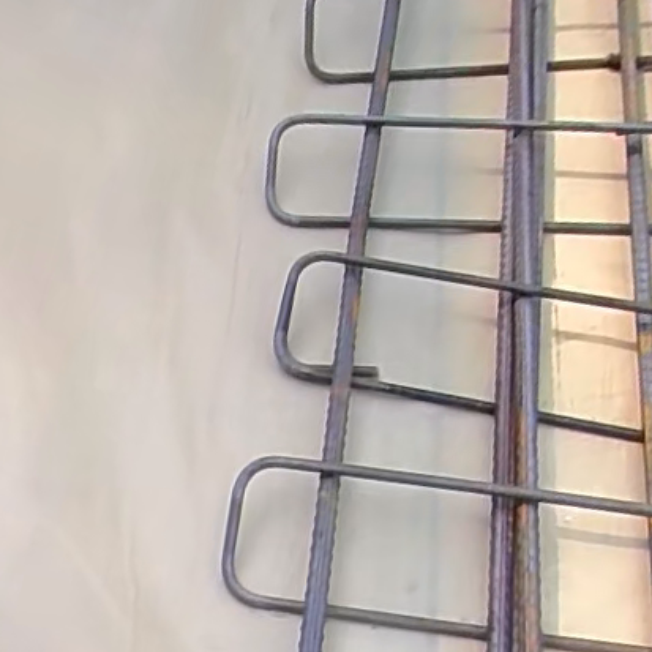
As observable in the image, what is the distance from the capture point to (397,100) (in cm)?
76.1

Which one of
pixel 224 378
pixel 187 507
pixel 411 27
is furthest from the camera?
pixel 411 27

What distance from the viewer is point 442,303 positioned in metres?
0.589

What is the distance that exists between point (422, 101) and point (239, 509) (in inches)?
16.81

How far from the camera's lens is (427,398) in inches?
21.68

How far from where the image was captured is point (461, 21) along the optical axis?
796 millimetres

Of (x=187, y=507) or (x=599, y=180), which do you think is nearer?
(x=187, y=507)

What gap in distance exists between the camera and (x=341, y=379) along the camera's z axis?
53.3 cm

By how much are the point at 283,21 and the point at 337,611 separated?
54.6 cm

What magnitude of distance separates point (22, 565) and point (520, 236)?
38.5 cm

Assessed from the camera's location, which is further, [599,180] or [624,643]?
[599,180]

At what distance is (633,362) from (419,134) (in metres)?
0.229

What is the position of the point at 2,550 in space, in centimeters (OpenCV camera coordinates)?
(-19.1, 13.2, 50.3)

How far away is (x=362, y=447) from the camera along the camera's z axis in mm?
523

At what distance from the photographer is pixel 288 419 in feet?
1.779

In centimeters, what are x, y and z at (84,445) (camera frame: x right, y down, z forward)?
(-15.2, 7.5, 54.4)

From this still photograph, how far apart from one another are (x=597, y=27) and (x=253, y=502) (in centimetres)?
53.2

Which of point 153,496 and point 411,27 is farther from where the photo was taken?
point 411,27

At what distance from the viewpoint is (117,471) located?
1.745ft

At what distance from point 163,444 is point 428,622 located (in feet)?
0.635

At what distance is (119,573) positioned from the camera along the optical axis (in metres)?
0.491

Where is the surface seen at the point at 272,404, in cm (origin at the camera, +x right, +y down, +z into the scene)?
(-3.4, 5.0, 54.9)

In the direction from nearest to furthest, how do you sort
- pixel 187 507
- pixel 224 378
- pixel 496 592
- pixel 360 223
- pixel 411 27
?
1. pixel 496 592
2. pixel 187 507
3. pixel 224 378
4. pixel 360 223
5. pixel 411 27
